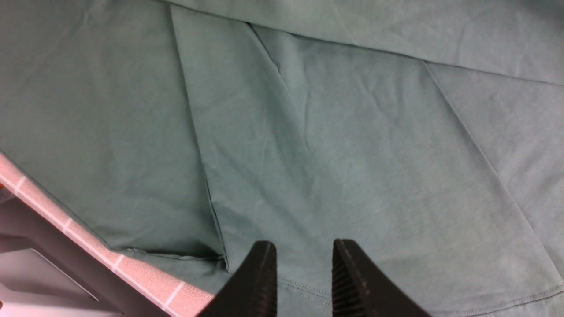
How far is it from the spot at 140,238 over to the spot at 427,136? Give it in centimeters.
23.1 cm

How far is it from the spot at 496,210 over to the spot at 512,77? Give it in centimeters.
10.1 cm

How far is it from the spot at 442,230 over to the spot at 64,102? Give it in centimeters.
30.5 cm

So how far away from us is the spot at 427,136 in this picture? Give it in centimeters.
The spot at 427,136 sits about 30.1 cm away.

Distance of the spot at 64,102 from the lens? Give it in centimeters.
Roughly 31.1 cm from the viewpoint.

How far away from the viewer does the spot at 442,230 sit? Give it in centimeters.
It's about 29.9 cm away.

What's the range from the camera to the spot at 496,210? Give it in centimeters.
Approximately 29.8 cm.

